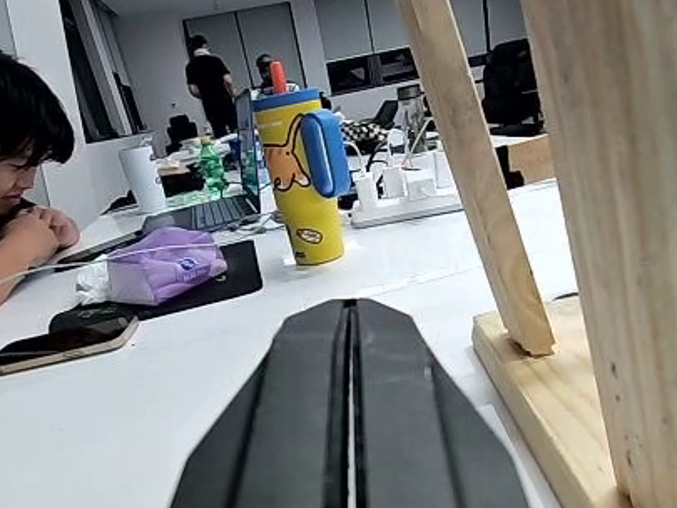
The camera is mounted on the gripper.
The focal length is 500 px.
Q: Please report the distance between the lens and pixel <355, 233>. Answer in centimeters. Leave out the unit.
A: 76.5
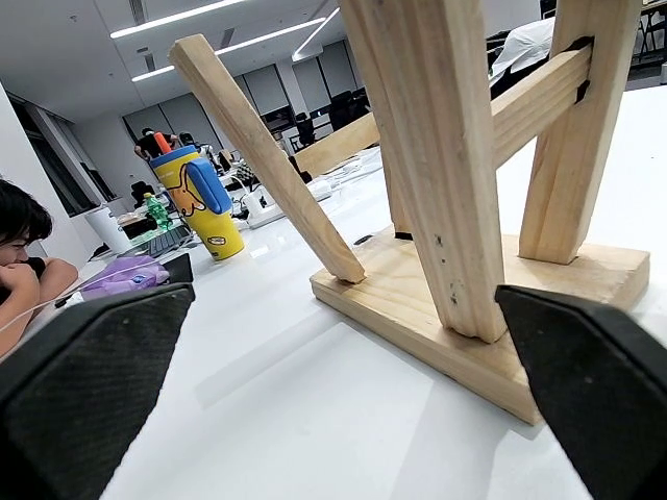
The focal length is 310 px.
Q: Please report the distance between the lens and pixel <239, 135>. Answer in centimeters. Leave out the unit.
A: 20.7
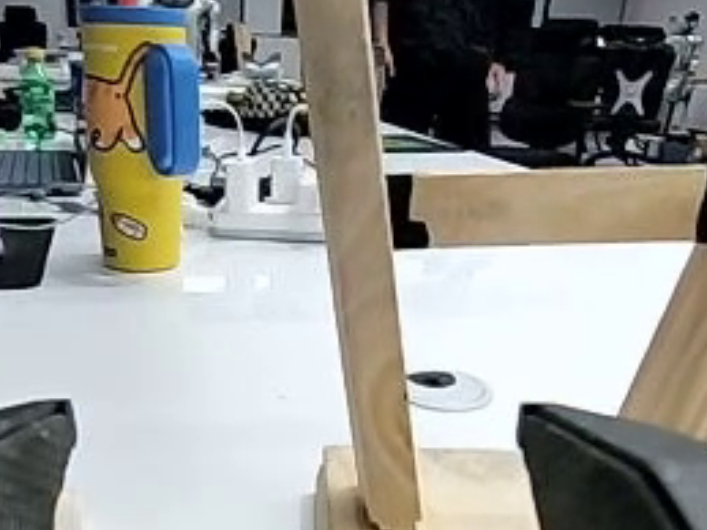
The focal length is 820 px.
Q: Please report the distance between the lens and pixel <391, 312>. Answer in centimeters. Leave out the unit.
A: 26.4
